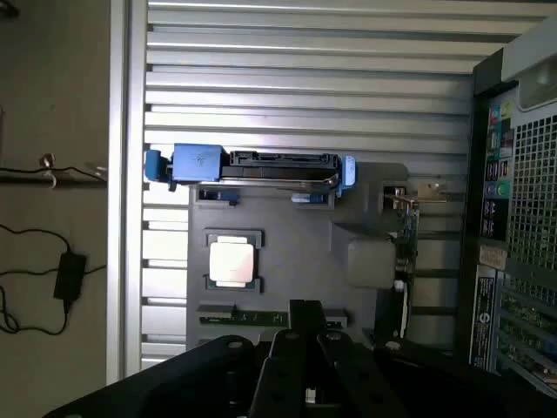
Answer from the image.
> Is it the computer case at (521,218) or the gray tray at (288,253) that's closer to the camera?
The computer case
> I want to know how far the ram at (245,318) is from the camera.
33.9 centimeters
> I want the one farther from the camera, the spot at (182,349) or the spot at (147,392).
The spot at (182,349)
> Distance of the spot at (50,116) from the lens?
119.6 centimeters
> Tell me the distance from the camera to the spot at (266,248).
34.2 centimeters
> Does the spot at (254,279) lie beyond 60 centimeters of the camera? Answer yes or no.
No
